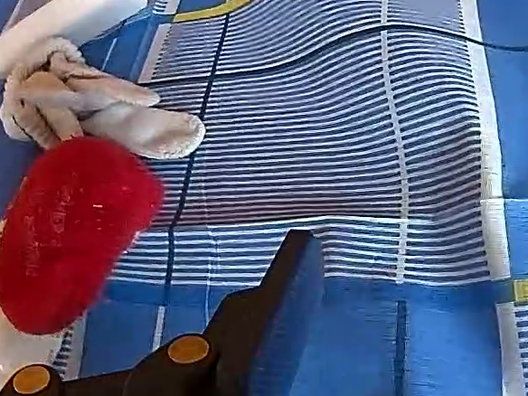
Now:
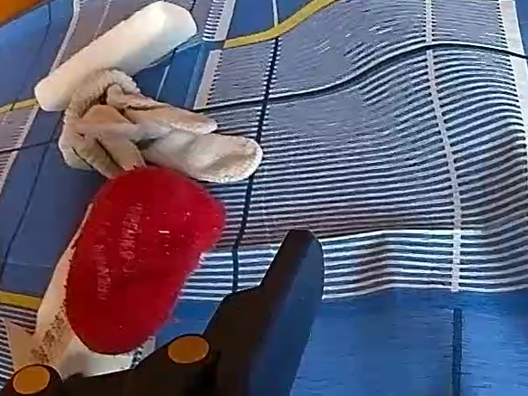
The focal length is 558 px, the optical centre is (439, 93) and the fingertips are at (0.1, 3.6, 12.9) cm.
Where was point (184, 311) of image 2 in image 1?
[115, 292]
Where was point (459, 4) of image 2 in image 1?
out of view
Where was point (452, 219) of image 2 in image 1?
[399, 207]
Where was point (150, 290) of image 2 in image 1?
[80, 268]
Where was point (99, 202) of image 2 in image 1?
[34, 174]
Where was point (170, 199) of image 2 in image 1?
[107, 173]
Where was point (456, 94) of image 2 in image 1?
[409, 77]
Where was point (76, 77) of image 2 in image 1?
[22, 44]
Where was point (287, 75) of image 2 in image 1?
[236, 52]
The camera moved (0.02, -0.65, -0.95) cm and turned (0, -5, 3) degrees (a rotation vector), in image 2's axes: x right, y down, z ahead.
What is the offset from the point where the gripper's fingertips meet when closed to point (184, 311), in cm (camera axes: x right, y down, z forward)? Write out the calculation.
Match in image 1: (115, 292)
Lens distortion: too large to triangulate
Depth by eye ≈ 20.1 cm
Right of the camera ≈ -10.5 cm
Down from the camera ≈ 9.0 cm
From the fingertips = (right, down, depth) − fingertips = (-10.5, 9.0, 20.1) − (0.1, 3.6, 12.9) = (-10.6, 5.4, 7.2) cm
Would the fingertips close on that exact spot? no
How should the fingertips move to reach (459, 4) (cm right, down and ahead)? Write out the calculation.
Match in image 1: out of view, so can't triangulate
Depth by eye ≈ 26.1 cm
Right of the camera = (x − centre x) × depth ÷ focal length = (459 − 439) × 26.1 ÷ 558 = 0.9 cm
Down from the camera = (y − centre y) × depth ÷ focal length = (4 − 93) × 26.1 ÷ 558 = -4.2 cm
From the fingertips = (right, down, depth) − fingertips = (0.9, -4.2, 26.1) − (0.1, 3.6, 12.9) = (0.8, -7.8, 13.2) cm
Would the fingertips close on that exact spot? no
